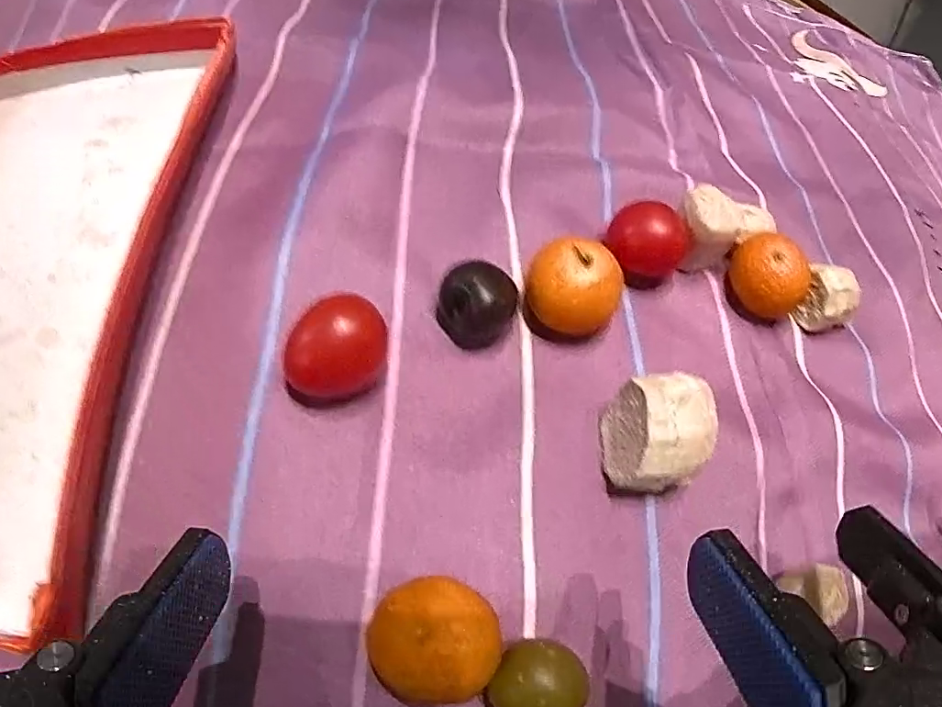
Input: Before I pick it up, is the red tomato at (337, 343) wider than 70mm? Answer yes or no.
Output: no
